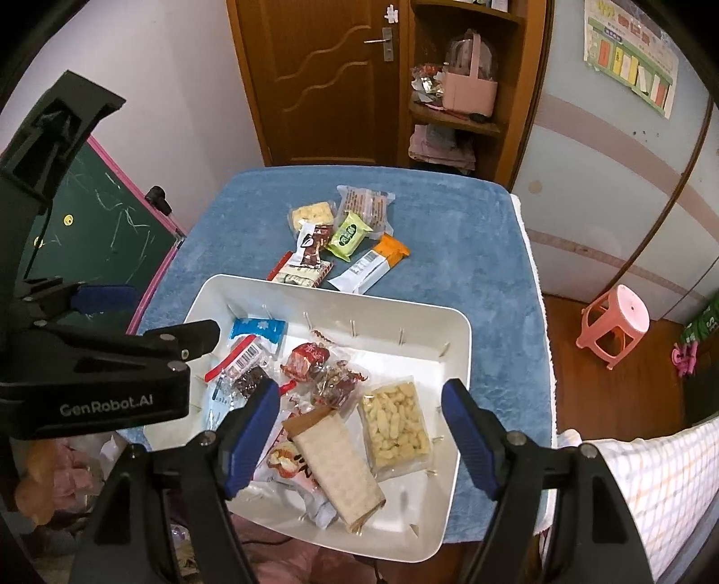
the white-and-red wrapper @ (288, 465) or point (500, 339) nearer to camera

white-and-red wrapper @ (288, 465)

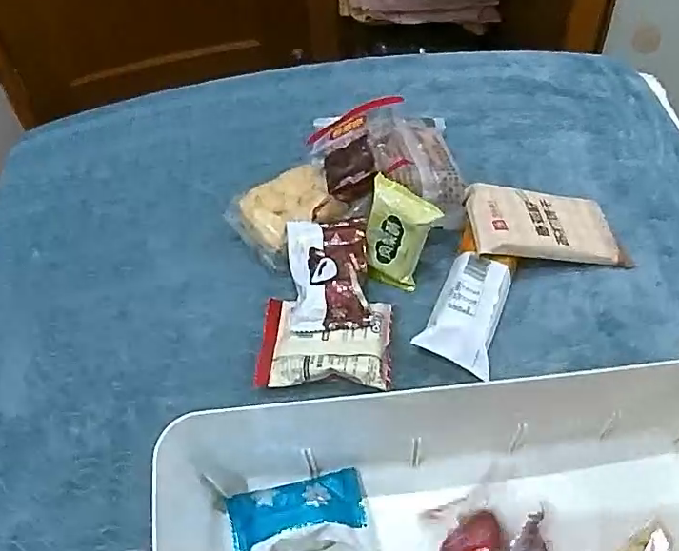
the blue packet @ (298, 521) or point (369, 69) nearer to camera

blue packet @ (298, 521)

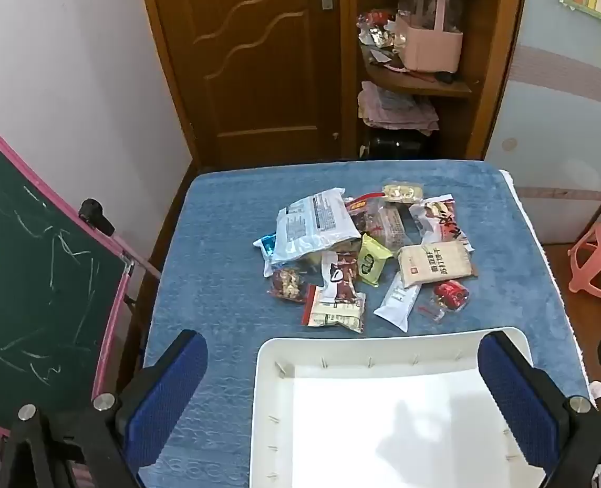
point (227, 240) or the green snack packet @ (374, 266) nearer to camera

green snack packet @ (374, 266)

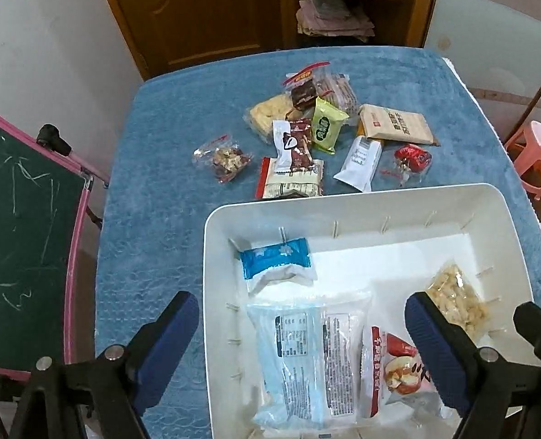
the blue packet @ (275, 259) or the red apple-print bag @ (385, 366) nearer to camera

red apple-print bag

